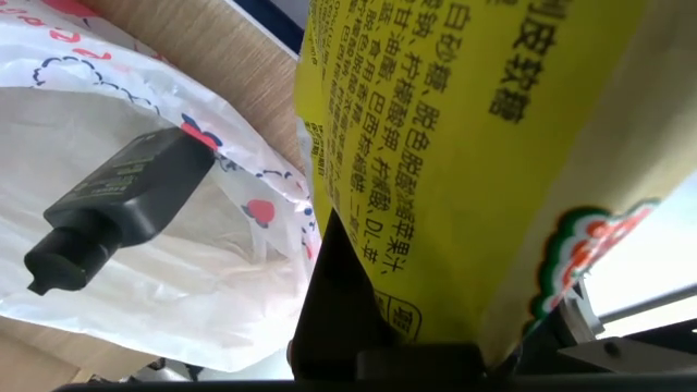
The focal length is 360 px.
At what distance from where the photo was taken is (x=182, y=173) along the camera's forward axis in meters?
0.246

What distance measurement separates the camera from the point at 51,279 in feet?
0.614

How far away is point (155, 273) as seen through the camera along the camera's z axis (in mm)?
308

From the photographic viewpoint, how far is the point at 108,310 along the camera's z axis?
0.899 ft

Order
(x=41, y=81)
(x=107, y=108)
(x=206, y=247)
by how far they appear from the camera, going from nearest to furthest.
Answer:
1. (x=41, y=81)
2. (x=107, y=108)
3. (x=206, y=247)

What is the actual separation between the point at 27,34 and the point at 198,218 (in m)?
0.191

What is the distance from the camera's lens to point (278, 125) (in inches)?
10.98

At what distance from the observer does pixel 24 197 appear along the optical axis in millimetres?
282

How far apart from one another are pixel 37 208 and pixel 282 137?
0.672 ft

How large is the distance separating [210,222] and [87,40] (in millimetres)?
187

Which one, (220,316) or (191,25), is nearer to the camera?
(191,25)

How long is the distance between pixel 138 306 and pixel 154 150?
13.2cm

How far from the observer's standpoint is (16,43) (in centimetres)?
17.1

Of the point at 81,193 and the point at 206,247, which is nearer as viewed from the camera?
the point at 81,193

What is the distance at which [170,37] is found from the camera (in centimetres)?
23.8

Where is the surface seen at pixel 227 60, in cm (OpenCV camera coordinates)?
(-8.4, -9.4, 25.1)

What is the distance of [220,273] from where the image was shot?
12.80 inches

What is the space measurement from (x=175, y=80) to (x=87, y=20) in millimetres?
65

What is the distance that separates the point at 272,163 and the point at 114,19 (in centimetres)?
13.6

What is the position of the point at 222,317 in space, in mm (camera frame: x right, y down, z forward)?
(-104, 104, 301)

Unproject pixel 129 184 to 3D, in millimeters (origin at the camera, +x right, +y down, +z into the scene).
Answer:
(-129, -6, 212)

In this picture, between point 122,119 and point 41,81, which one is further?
point 122,119

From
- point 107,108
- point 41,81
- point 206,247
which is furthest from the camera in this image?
point 206,247
